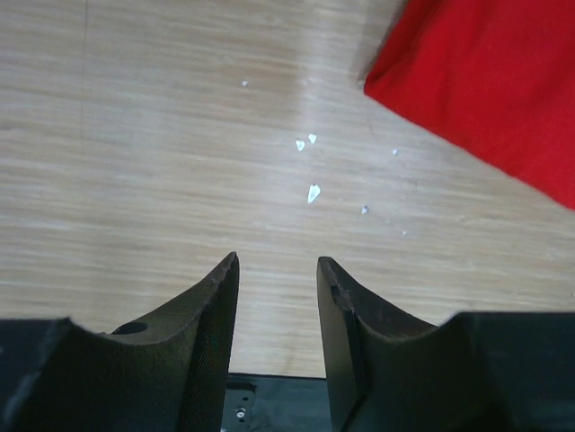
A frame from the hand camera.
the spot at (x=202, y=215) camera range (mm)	289
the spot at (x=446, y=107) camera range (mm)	252
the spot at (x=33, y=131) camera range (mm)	249
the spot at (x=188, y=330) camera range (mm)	71
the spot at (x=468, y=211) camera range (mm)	303
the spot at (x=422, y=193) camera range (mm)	292
